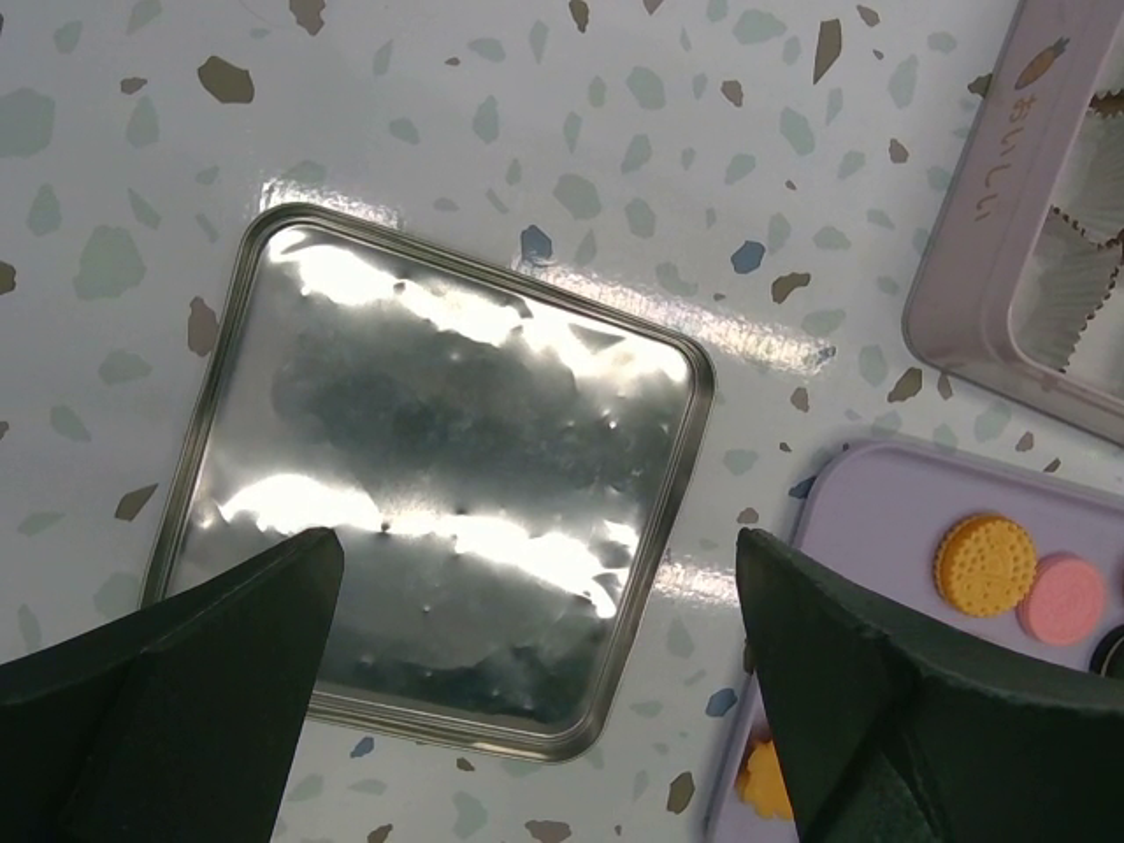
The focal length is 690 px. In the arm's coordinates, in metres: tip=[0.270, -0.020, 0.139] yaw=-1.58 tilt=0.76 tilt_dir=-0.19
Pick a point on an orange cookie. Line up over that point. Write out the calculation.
Orange cookie: at (986, 557)
Where the gripper would land: (492, 456)
Offset right in the picture: about 0.222 m
Offset up in the picture: about -0.049 m
Picture right, in the arm's axes = (cos(yaw), sin(yaw)) = (cos(-1.58), sin(-1.58)) = (-0.009, -1.000)
Picture up, in the arm's axes = (-sin(yaw), cos(yaw)) = (1.000, -0.009)
Move = offset right * picture right + offset up * picture up = 0.222 * (-0.009, -1.000) + (-0.049) * (1.000, -0.009) = (-0.051, -0.222) m
Goal = tip + move = (0.270, -0.020) + (-0.051, -0.222) = (0.219, -0.242) m
Distance to move = sqrt((-0.051)^2 + (-0.222)^2) = 0.228 m
Lined up before moving (within 0.02 m)? 0.228 >= 0.02, so no
